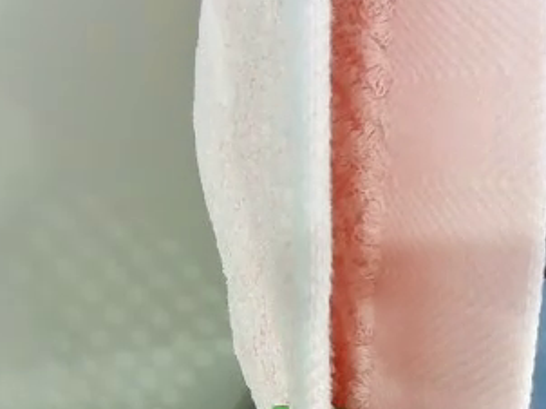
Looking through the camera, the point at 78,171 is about 453 mm away.
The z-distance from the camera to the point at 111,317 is 467 mm.
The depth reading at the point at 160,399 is 482 mm.
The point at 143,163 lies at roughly 463 mm from the camera.
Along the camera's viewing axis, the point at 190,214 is 474 mm out.
